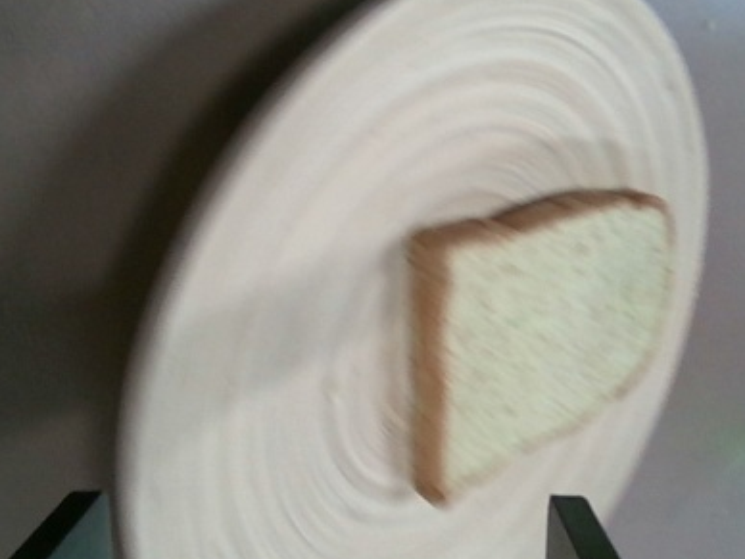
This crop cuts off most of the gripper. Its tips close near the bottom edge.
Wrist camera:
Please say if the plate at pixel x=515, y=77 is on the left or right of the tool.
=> right
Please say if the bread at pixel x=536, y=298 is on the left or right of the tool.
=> right
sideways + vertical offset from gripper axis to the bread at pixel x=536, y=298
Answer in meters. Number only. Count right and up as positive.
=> 0.076, 0.033
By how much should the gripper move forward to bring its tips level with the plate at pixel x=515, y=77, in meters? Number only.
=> 0.118
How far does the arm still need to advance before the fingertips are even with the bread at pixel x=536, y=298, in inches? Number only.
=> 5.6
